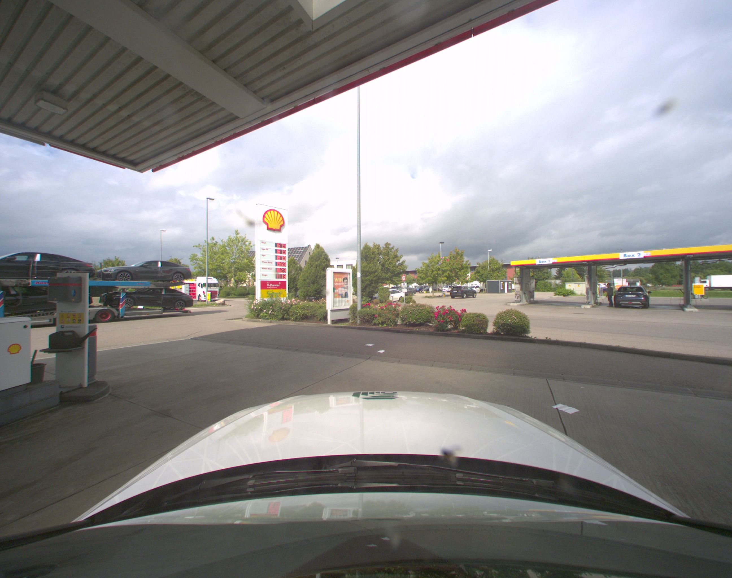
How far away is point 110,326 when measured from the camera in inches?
532

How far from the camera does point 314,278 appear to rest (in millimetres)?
32311

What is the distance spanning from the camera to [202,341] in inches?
364

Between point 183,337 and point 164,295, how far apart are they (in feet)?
33.2

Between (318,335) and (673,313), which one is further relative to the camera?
(673,313)

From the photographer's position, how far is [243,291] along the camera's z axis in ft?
177

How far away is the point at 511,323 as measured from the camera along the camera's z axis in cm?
816

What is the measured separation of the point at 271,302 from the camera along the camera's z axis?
48.7 feet

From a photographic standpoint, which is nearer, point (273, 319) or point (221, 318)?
point (273, 319)

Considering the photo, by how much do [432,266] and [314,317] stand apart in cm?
2678

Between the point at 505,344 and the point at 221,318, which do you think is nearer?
the point at 505,344

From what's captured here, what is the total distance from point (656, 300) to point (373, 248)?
27787 millimetres

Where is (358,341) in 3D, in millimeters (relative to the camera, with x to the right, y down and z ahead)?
(-379, 1625, 8350)

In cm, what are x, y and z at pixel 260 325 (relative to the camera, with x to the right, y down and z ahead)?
(-525, 180, 1300)

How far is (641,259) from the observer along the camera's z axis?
20504 millimetres

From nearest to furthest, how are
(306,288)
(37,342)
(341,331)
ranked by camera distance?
(37,342) → (341,331) → (306,288)

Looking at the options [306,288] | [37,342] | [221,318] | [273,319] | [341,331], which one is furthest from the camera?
[306,288]

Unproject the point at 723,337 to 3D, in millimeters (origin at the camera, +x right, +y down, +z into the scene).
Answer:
(11376, 1605, 8850)

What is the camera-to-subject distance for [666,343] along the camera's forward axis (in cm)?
815

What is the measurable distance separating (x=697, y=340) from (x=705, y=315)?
30.4ft

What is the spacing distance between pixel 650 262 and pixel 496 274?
107 ft

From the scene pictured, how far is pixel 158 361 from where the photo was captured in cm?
640

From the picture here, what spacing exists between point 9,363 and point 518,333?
10.0m
